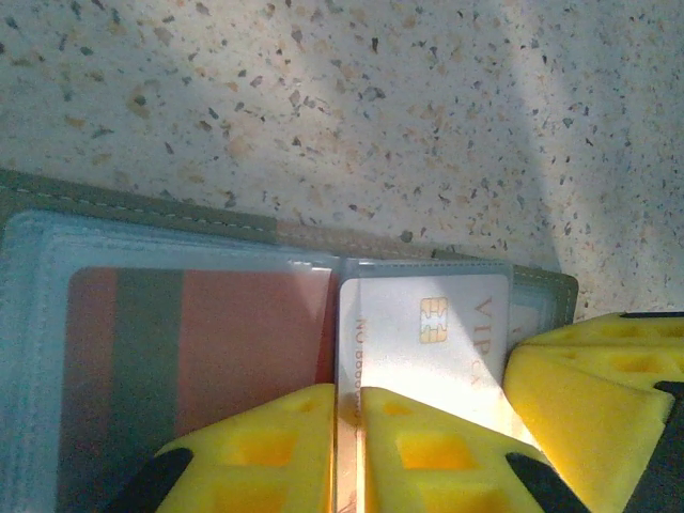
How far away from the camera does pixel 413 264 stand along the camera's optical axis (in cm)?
9.9

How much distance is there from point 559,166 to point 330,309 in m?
0.091

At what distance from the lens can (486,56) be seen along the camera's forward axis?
0.117 m

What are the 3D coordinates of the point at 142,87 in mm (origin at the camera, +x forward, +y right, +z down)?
(82, -39, -33)

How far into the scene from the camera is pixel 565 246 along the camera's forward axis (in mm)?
135

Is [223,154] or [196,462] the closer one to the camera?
[196,462]

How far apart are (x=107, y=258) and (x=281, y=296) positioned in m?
0.034

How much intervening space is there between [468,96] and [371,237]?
1.95 inches

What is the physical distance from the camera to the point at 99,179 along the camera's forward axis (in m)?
0.079

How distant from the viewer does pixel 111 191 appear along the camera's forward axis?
0.080 metres

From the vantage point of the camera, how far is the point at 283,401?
8.0 cm

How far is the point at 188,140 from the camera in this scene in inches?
3.37

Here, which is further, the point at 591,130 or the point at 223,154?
the point at 591,130

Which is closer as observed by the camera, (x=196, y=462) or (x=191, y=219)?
(x=196, y=462)

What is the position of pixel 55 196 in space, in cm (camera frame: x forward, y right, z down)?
(7.6, -5.3, -1.1)

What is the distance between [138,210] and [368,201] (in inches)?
2.04

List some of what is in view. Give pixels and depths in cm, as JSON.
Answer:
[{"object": "white card", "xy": [422, 348], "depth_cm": 10.2}, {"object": "red card", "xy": [214, 342], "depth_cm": 8.4}]

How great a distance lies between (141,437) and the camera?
0.259 feet
